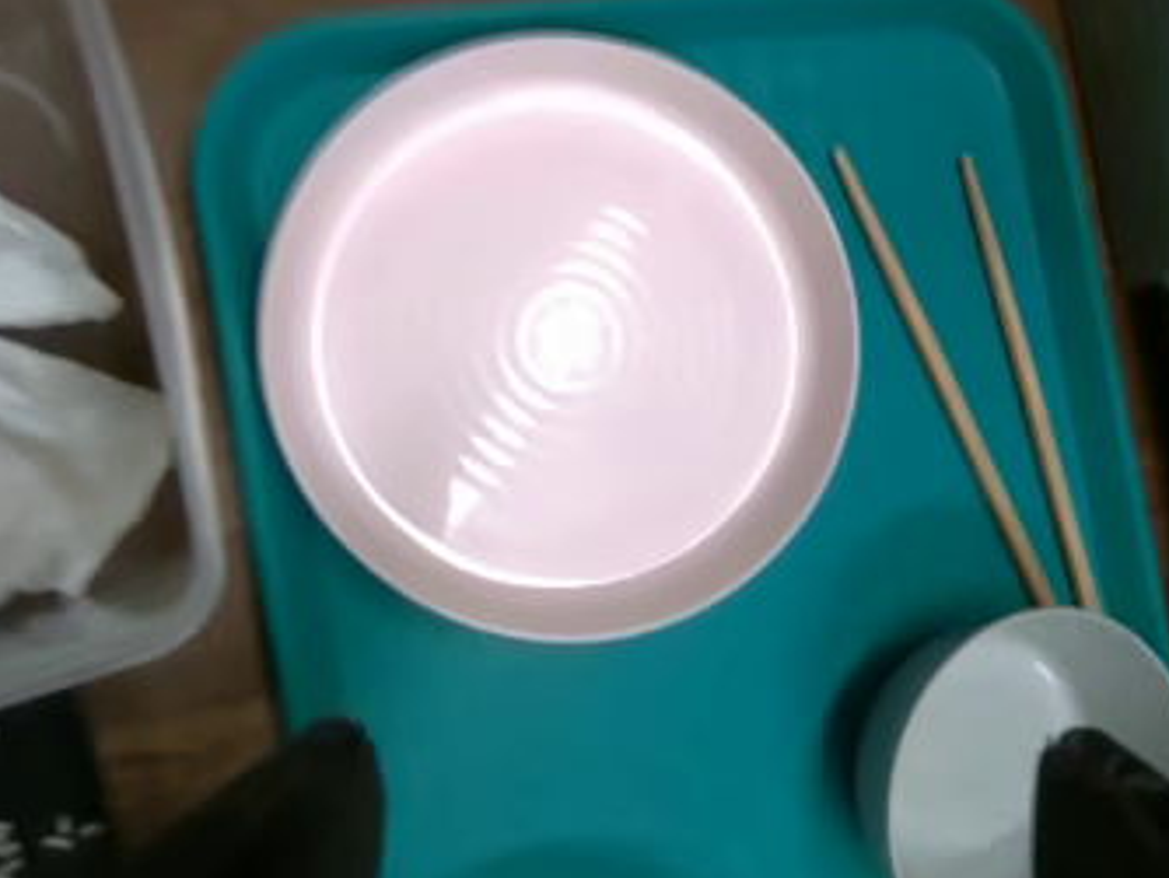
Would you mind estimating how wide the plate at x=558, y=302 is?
18.6 centimetres.
